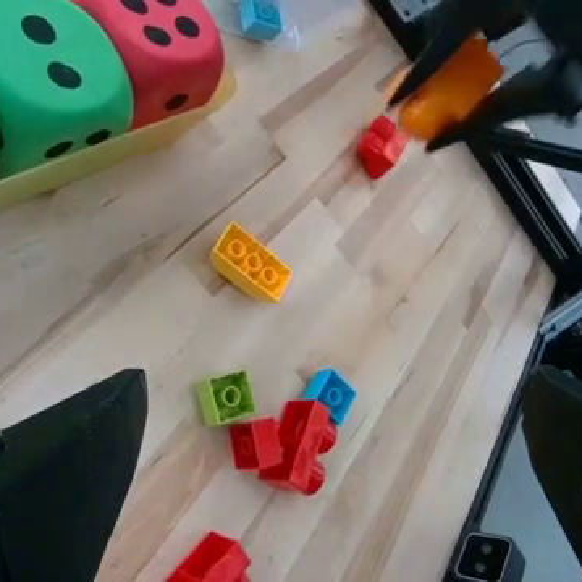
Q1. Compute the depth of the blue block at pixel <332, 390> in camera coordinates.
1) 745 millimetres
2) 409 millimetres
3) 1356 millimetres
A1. 2

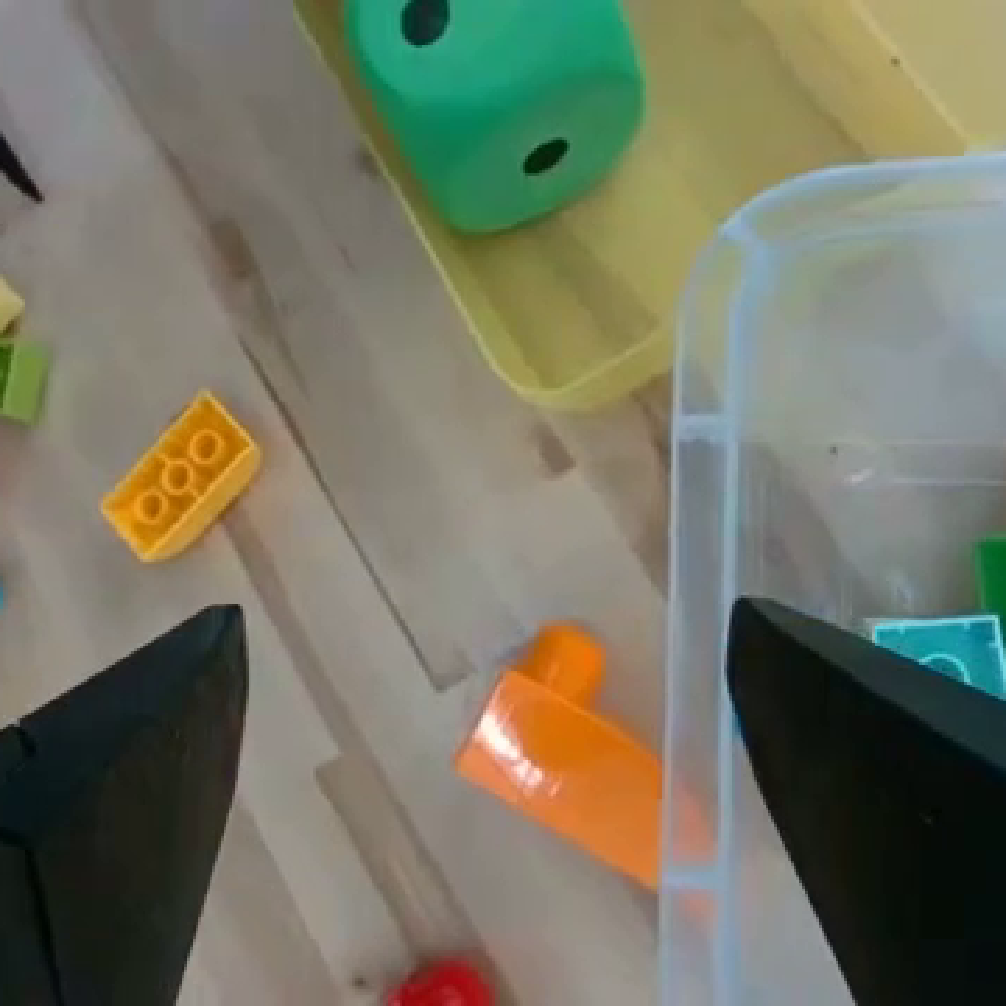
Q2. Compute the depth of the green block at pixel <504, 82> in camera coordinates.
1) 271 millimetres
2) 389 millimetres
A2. 1

